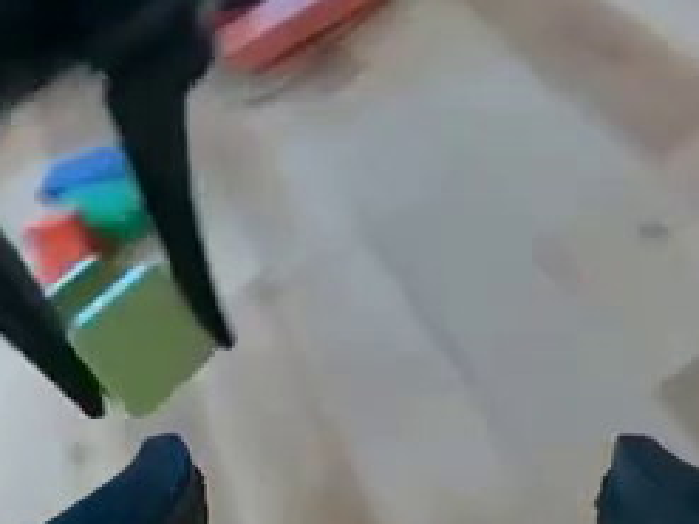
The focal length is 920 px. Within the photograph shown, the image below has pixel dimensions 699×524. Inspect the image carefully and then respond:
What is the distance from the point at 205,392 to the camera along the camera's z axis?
0.349 meters

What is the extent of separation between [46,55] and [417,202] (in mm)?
175

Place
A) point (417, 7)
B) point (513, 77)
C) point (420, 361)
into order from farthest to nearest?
point (417, 7)
point (513, 77)
point (420, 361)

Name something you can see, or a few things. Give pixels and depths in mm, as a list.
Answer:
- green block (140, 338): 236 mm

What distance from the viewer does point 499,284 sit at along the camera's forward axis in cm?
31.6

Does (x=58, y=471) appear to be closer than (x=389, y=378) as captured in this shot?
No

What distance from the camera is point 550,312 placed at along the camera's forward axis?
30.0cm

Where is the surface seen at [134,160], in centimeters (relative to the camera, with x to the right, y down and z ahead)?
(-5.2, -2.4, 22.1)

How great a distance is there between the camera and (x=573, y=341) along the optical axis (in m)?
0.288

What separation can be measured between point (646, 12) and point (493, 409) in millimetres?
179

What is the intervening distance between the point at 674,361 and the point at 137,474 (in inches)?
8.31

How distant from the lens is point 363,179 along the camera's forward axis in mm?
385

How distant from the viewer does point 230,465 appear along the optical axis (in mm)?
319

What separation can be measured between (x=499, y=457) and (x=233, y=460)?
0.099 meters

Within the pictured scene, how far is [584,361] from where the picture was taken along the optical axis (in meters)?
0.282

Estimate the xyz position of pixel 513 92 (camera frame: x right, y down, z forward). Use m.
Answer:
(0.065, -0.067, 0.376)

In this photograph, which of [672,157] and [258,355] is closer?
[672,157]

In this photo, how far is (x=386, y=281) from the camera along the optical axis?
342 mm
